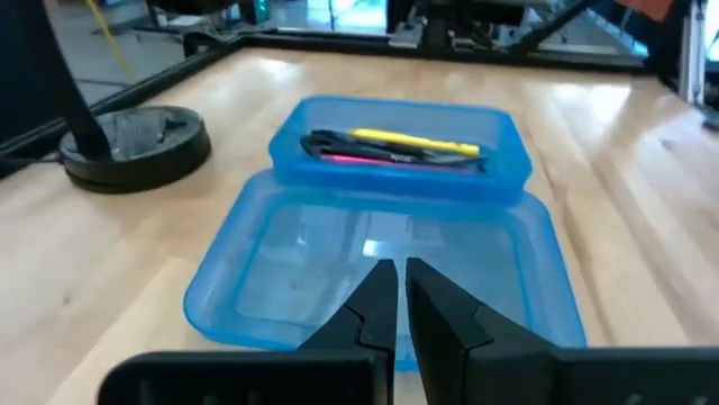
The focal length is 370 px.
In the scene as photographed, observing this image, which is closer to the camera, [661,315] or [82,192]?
[661,315]

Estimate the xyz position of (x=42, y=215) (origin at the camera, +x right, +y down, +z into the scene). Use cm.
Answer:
(-26.4, 0.7, 29.6)

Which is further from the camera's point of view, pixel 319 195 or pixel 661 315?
pixel 319 195

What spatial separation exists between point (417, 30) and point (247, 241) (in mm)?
601

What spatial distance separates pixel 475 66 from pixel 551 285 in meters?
0.494

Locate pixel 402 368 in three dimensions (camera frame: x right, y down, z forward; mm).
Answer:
(22, 86, 194)

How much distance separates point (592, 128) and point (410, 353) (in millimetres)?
392

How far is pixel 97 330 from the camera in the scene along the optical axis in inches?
8.47

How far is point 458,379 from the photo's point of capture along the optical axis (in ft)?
0.211

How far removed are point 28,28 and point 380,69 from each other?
451mm

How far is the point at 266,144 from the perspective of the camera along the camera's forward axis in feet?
1.298

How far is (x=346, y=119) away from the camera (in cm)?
38.9

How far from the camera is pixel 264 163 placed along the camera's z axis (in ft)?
1.202

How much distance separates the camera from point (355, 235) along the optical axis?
27.8cm

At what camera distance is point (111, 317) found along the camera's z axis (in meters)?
0.222

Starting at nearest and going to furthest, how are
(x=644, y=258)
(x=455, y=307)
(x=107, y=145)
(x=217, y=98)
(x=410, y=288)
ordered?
(x=455, y=307) < (x=410, y=288) < (x=644, y=258) < (x=107, y=145) < (x=217, y=98)

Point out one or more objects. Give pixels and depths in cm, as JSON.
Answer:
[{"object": "yellow pencil", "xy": [416, 140], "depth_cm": 35.2}, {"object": "lid", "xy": [337, 261], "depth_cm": 25.9}]

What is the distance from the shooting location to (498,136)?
1.161 ft
